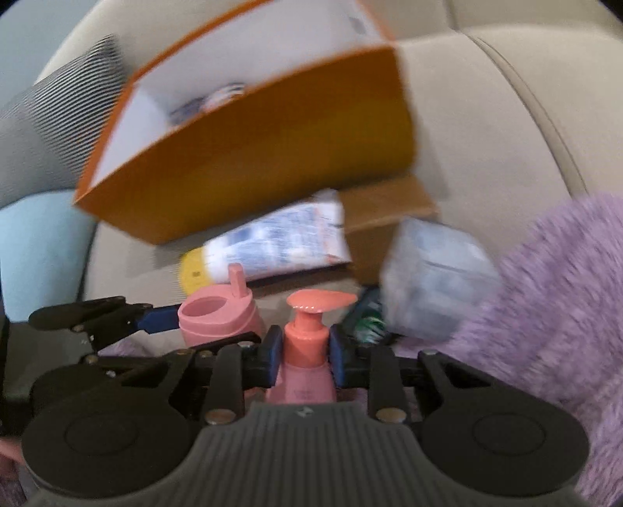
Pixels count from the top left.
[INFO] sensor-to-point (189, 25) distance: 0.288 meters.
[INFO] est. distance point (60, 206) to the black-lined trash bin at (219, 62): Not in view.
